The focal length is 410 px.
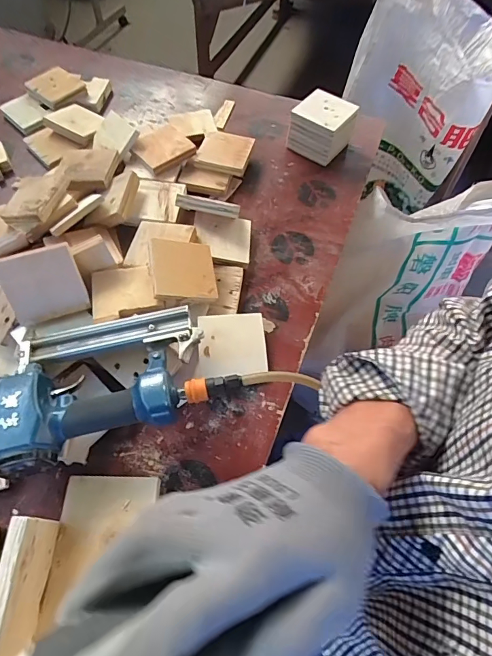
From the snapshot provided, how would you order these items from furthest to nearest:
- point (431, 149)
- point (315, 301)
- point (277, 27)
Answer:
point (277, 27) > point (431, 149) > point (315, 301)

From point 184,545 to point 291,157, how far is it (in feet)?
2.36

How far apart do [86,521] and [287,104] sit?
84.8 cm

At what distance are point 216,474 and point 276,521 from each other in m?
0.30

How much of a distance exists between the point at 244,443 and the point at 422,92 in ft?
3.17

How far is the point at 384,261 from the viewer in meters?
0.89

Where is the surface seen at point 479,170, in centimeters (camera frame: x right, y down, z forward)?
(78.6, -53.2, 139.2)

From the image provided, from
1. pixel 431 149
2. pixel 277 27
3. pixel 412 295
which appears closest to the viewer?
pixel 412 295

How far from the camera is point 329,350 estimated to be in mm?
997

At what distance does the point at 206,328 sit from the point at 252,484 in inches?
12.91

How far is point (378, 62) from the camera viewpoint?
3.434 feet

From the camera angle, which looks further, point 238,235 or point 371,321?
point 371,321

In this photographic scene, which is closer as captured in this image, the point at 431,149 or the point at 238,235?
the point at 238,235

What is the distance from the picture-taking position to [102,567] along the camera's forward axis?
7.92 inches

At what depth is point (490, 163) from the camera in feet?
4.49

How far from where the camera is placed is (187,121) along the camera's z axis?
770 millimetres

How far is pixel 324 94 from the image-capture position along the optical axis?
736 mm

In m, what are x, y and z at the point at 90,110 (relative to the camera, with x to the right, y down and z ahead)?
(-0.298, -0.418, 0.793)

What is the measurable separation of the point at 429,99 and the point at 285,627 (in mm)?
1125

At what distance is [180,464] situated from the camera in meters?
0.50

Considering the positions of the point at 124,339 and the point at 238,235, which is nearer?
the point at 124,339

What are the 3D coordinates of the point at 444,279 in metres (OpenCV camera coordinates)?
(0.429, -0.105, 0.891)

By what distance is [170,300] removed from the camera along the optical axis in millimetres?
551
